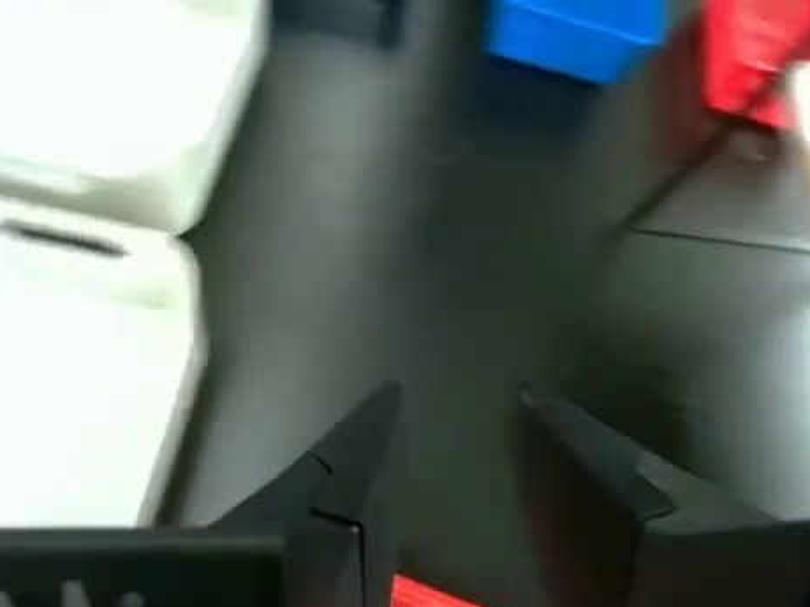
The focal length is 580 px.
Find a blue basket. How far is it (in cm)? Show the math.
Pixel: (581, 37)
Endpoints: (490, 42), (661, 42)
Apparent size = 661 - 490 = 171 px
Actual size ≈ 12.0 cm
Depth = focal length * actual size / apparent size = 580 * 12.0 / 171 = 40.7 cm
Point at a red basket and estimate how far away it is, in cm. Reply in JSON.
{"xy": [749, 62], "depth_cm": 40.7}
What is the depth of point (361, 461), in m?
0.073
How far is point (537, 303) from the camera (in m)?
0.358
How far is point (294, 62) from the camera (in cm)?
40.0
